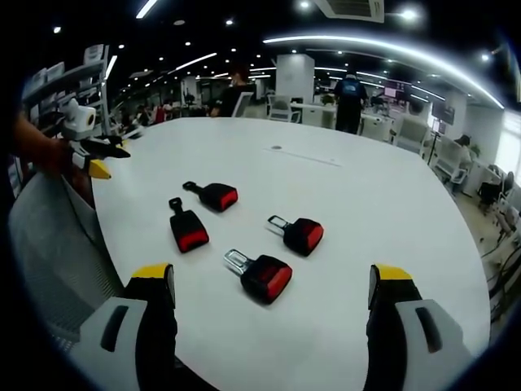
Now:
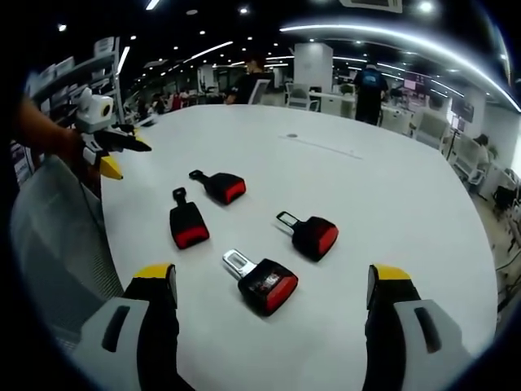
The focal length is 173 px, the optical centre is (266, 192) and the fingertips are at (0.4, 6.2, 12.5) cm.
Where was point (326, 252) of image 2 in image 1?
[314, 247]
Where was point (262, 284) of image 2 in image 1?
[262, 274]
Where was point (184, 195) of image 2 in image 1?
[180, 205]
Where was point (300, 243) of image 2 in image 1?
[291, 241]
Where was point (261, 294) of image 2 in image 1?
[262, 283]
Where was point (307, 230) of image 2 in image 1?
[296, 231]
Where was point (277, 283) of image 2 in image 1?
[275, 273]
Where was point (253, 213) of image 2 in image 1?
[246, 218]
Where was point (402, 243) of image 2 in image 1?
[385, 238]
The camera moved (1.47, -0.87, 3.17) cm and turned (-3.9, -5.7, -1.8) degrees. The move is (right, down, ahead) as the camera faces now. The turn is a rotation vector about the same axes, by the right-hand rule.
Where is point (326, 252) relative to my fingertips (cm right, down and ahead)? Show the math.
In image 1: (314, 247)
Lens distortion: small
With the camera's turn undone = (314, 247) rotated by (3.9, 5.7, 1.8) degrees = (330, 238)
Disparity in y = 238 − 252 = -14 px
Pixels from centre = 238 − 192 = 46 px
Depth = (focal length × move down − pixels from centre × move ahead) / disparity = (173 × (-0.87) − 46 × 3.17) / (-14) = (-150.51 − 145.82) / (-14) = -296.33 / (-14) = 21.2 cm
Right of the camera ≈ 8.2 cm
Down from the camera ≈ 8.1 cm
Offset = (right, down, depth) − fingertips = (8.2, 8.1, 21.2) − (0.4, 6.2, 12.5) = (7.8, 1.9, 8.7) cm
Between the fingers? no
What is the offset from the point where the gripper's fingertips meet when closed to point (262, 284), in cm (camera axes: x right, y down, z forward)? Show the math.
In image 1: (262, 274)
Lens distortion: small
With the camera's turn undone = (262, 274) rotated by (3.9, 5.7, 1.8) degrees = (277, 260)
Disparity in y = 260 − 284 = -24 px
Pixels from centre = 260 − 192 = 68 px
Depth = (focal length × move down − pixels from centre × move ahead) / disparity = (173 × (-0.87) − 68 × 3.17) / (-24) = (-150.51 − 215.56) / (-24) = -366.07 / (-24) = 15.3 cm
Right of the camera ≈ -0.4 cm
Down from the camera ≈ 9.1 cm
Offset = (right, down, depth) − fingertips = (-0.4, 9.1, 15.3) − (0.4, 6.2, 12.5) = (-0.8, 2.9, 2.8) cm
Between the fingers? no
